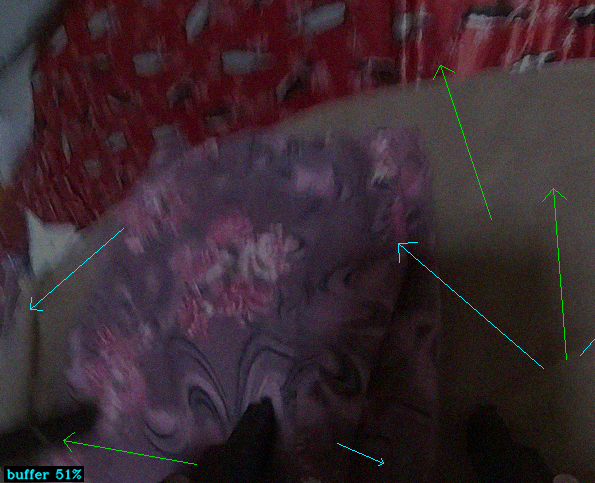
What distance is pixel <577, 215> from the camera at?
It's 112 mm away.

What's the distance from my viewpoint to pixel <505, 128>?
Around 163 mm.

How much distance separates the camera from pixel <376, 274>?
Pixel <376, 274> sits about 120 mm away.

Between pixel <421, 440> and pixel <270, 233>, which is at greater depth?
I'd go with pixel <270, 233>.

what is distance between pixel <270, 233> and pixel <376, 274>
About 49 mm, straight-line.

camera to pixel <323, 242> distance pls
Pixel <323, 242> sits about 136 mm away.

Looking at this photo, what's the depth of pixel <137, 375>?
Close to 146 mm.

